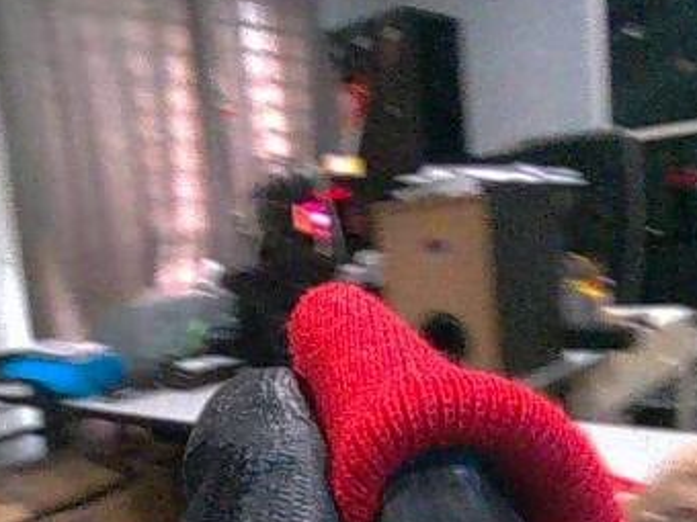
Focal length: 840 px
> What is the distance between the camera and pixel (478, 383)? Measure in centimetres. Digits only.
7.1
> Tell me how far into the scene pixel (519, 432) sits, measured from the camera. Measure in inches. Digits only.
2.7
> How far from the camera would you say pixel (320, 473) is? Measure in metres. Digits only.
0.069
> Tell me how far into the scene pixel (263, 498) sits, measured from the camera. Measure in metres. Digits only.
0.063
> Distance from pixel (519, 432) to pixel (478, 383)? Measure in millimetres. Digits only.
5
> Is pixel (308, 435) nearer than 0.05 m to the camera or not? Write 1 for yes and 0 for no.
0
